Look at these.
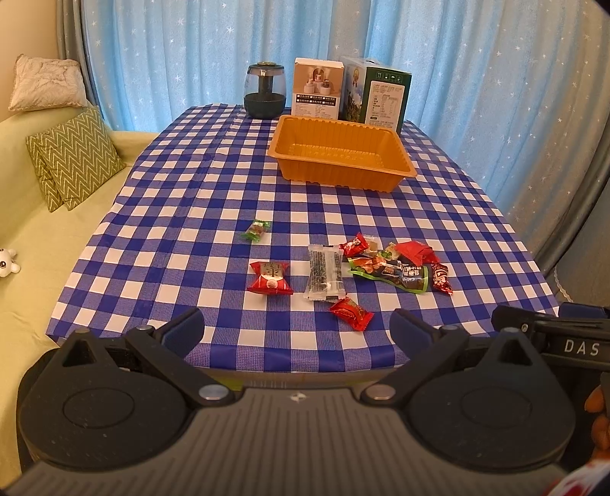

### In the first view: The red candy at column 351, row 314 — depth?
322 mm.

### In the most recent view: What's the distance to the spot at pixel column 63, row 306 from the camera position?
291 mm.

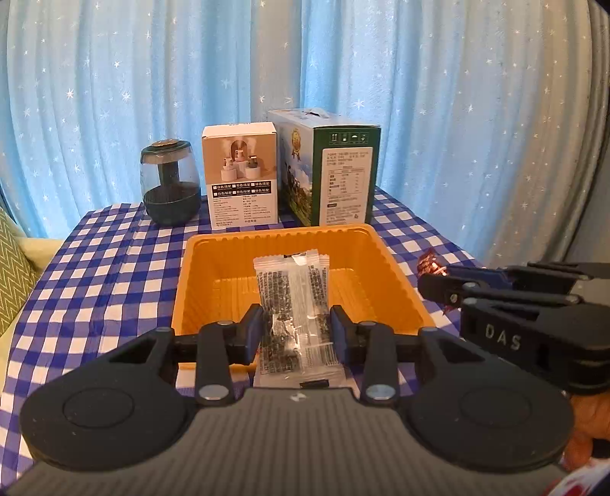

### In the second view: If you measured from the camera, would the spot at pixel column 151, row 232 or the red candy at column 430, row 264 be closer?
The red candy at column 430, row 264.

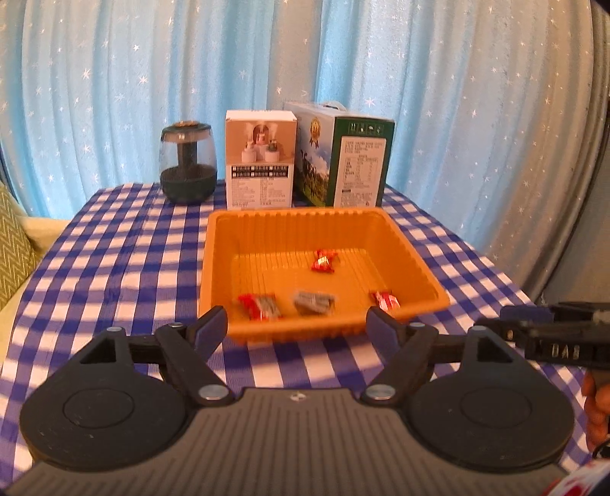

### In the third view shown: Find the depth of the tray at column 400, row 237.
396 mm.

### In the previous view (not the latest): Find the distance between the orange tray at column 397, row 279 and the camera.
340 mm.

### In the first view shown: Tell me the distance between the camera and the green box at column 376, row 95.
643 mm.

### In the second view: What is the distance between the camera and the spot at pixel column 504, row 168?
819 mm.

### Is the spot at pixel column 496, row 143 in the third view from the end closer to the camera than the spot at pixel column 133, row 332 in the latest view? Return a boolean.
False

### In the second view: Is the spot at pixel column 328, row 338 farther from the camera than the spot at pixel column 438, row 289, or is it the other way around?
The spot at pixel column 438, row 289.

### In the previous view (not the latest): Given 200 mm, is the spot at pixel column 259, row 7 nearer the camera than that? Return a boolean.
False

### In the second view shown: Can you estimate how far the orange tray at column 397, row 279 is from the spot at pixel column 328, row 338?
226 mm.

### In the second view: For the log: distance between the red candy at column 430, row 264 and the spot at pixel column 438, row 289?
24 mm.

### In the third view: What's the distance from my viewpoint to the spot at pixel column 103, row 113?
717 mm.

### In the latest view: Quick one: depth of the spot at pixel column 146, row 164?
834 mm.

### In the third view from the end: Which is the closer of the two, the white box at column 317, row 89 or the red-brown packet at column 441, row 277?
The red-brown packet.

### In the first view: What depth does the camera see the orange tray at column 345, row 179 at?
522 mm.

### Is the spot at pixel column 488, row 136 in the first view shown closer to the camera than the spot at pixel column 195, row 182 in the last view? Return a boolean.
False

